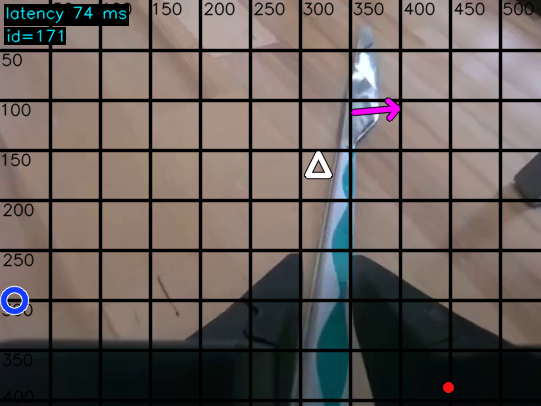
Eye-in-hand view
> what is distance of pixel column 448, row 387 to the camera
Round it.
5 cm.
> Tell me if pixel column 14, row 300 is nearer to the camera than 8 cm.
No.
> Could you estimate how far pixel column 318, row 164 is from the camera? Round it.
15 cm.
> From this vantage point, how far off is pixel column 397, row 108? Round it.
18 cm.
